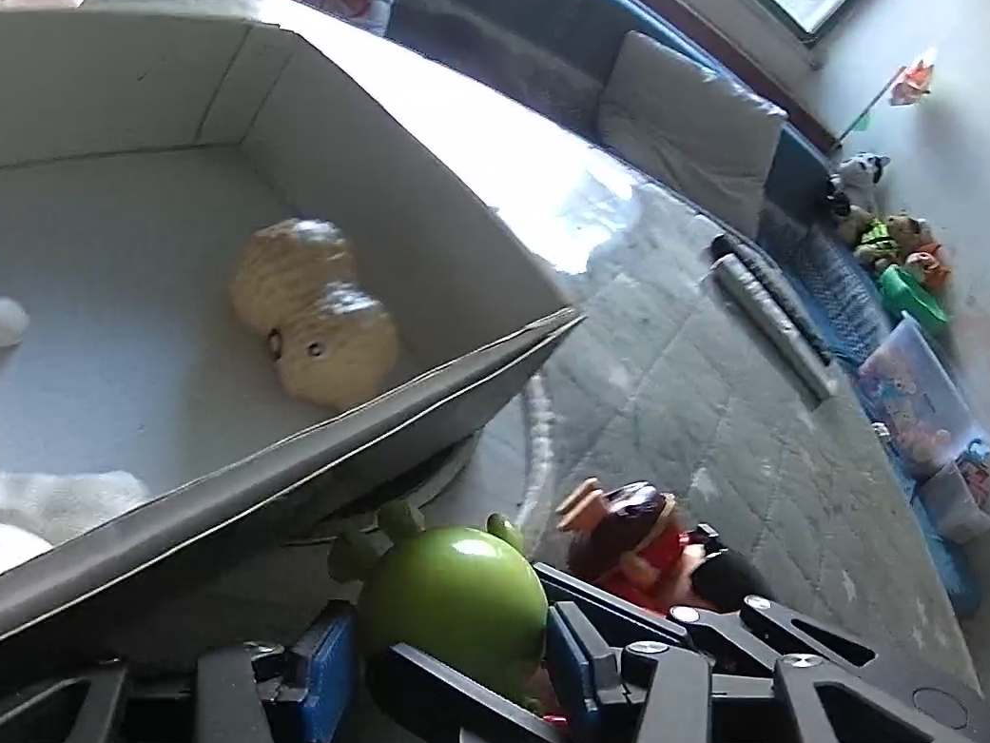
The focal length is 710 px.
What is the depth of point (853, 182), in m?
2.080
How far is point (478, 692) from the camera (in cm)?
13.5
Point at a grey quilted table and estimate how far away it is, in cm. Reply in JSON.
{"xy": [688, 398], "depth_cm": 41.1}
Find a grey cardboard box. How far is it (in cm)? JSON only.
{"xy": [220, 513], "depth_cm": 12.1}
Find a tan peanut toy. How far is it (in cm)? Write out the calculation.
Pixel: (314, 310)
Edge pixels: (265, 343), (360, 288)
Span in the image = sqrt((360 - 265)^2 + (343 - 288)^2) = 110 px
Actual span: about 3.6 cm
Distance from the camera = focal length * actual span / span in the image = 710 * 3.6 / 110 = 23.2 cm
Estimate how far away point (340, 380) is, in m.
0.219
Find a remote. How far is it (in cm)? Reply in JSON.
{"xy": [769, 320], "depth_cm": 56.6}
